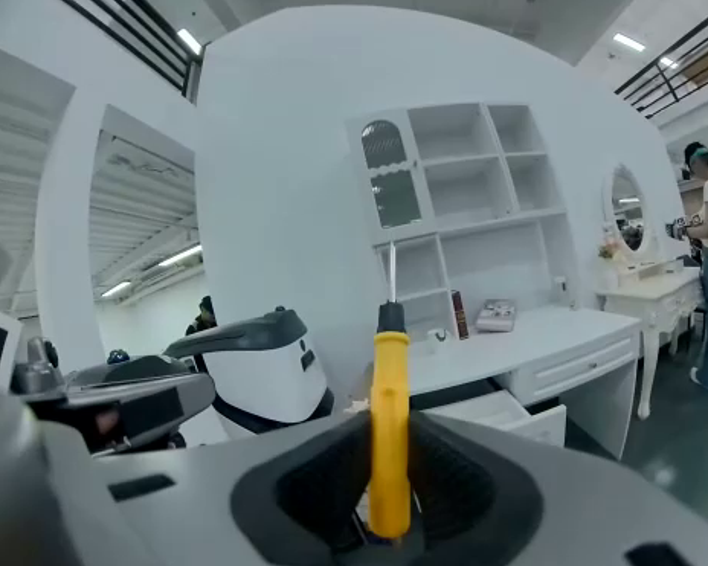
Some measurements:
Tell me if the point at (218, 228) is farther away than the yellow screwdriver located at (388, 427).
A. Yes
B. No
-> A
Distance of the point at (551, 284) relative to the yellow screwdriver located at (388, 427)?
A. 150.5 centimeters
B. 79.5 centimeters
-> A
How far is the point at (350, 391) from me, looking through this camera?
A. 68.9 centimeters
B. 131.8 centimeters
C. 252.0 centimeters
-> B
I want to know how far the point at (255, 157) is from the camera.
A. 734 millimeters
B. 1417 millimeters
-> B
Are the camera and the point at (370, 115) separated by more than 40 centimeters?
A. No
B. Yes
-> B
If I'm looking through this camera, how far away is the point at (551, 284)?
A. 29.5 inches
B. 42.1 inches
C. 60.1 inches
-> B
